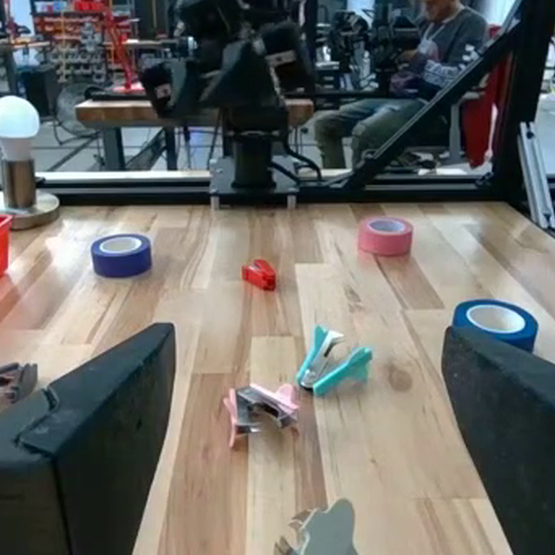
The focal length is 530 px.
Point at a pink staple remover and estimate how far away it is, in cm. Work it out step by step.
Position in the image: (249, 400)
Edges: (230, 418), (294, 400)
Span in pixels = √((294 - 230)² + (418 - 400)²) = 66 px
True span ≈ 4.3 cm
Depth = focal length × true span / span in pixels = 530 × 4.3 / 66 = 34.5 cm
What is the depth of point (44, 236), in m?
0.647
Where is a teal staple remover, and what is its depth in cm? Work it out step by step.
Position in the image: (320, 377)
Edges: (307, 356), (365, 378)
Span in pixels = √((365 - 307)² + (378 - 356)²) = 62 px
True span ≈ 4.5 cm
Depth = focal length × true span / span in pixels = 530 × 4.5 / 62 = 38.5 cm
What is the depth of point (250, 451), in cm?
32.3
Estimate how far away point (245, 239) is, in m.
0.633
